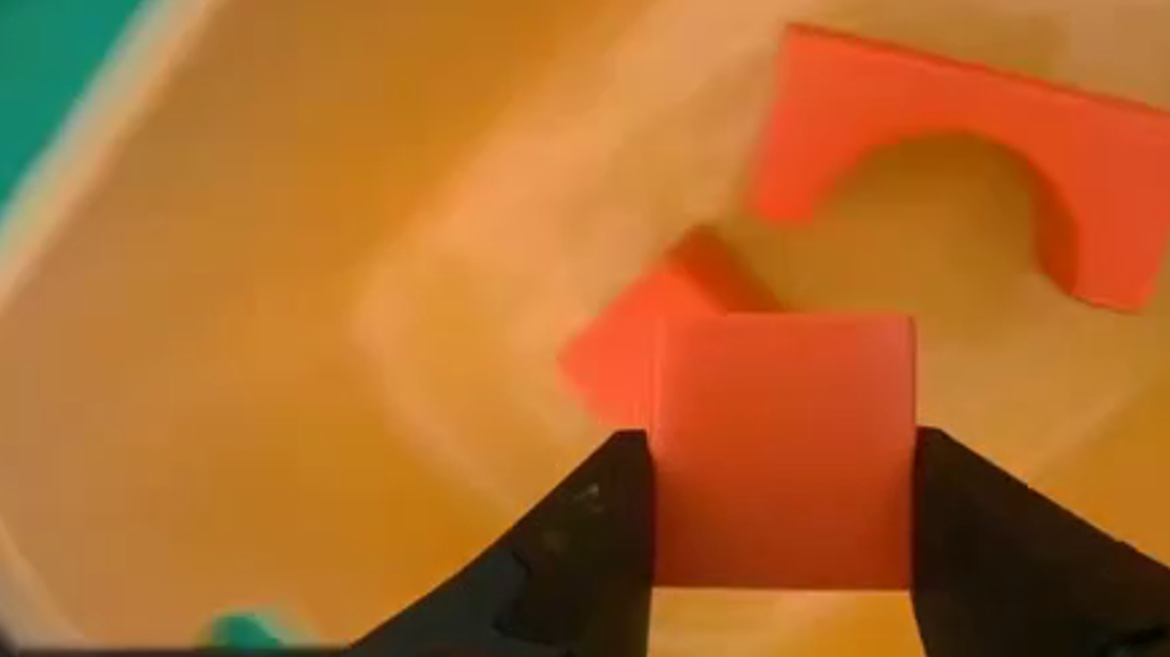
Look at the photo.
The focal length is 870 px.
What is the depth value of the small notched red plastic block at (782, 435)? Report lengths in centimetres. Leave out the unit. 10.2
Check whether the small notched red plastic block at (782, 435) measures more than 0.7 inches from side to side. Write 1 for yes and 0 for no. 1
